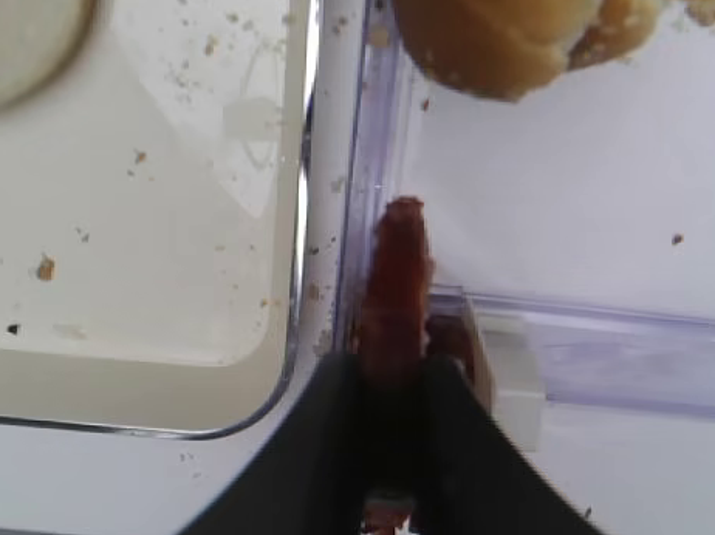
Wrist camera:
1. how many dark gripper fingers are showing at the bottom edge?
Two
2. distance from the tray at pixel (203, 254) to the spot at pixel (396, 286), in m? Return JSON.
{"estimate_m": 0.132}
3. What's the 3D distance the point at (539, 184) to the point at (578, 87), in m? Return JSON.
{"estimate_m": 0.031}
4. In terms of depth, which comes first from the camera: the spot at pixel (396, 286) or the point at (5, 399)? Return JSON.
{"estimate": "spot at pixel (396, 286)"}
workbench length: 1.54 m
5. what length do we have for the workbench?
The workbench is 1.54 m long.
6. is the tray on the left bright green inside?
No, it's cream/off-white inside.
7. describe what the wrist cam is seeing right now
A dark gripper at the bottom is at a reddish-brown strip near the corner of a clear plastic container. A cream tray with a dark shiny rim sits on the left, and a golden-brown bread-like item is at the top. Small crumbs are scattered over the tray and the white surface.
